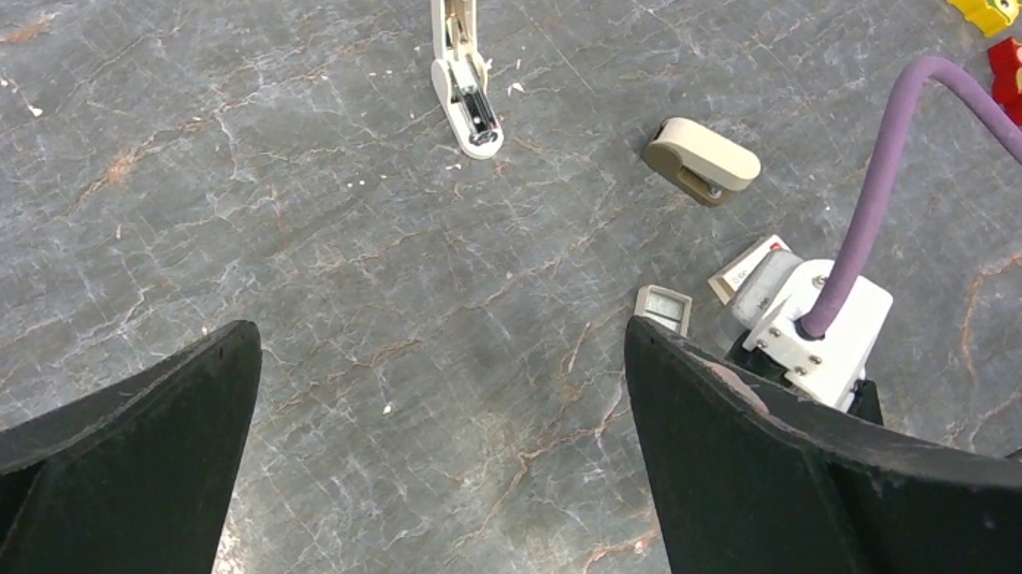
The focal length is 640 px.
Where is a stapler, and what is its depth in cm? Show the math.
Location: (457, 72)
Endpoints: (432, 65), (481, 56)
Size in the image = √((481 - 432)² + (65 - 56)²) = 50 px
Real size ≈ 3.1 cm
Depth = focal length × real size / size in the image = 640 × 3.1 / 50 = 39.7 cm
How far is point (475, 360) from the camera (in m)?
0.363
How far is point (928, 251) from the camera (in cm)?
45.1
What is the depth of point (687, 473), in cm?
11.0
